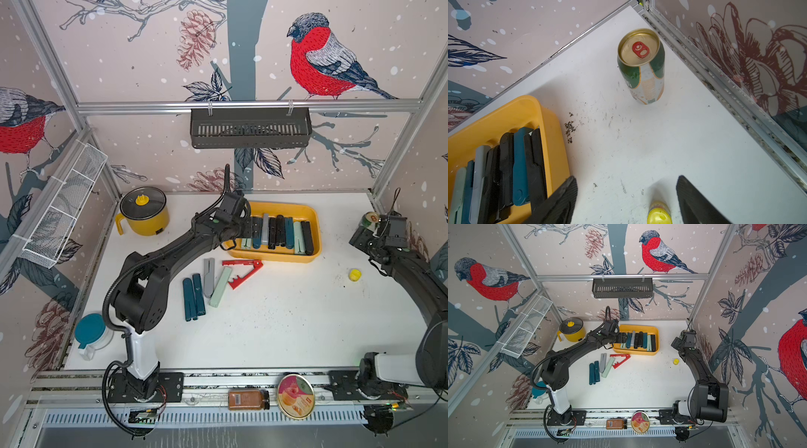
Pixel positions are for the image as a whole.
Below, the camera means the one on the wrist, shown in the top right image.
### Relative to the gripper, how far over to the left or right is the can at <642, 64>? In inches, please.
Right by 0.7 inches.

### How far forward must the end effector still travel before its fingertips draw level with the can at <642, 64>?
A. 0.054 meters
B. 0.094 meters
B.

